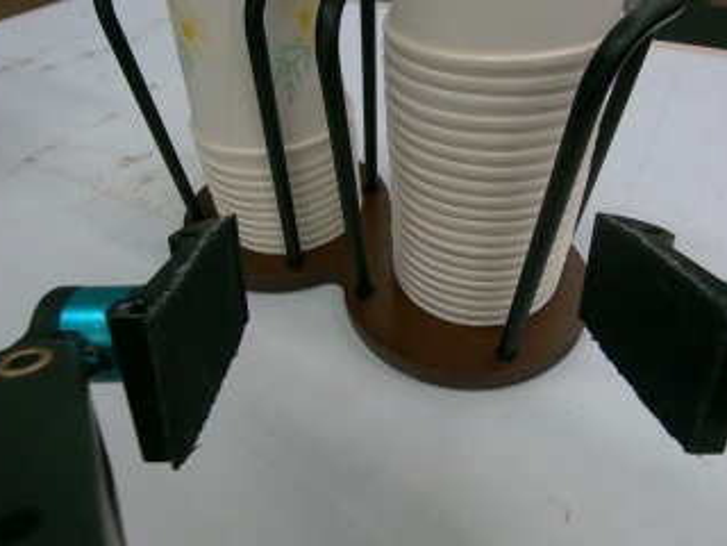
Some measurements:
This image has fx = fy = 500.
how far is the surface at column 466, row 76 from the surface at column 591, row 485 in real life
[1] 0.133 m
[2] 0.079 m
1
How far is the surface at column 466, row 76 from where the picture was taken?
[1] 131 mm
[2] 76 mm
1
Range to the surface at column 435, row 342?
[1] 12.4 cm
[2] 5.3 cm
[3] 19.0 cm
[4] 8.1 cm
3
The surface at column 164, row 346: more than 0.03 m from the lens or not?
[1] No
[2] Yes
2
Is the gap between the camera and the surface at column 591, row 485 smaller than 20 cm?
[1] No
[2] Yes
2
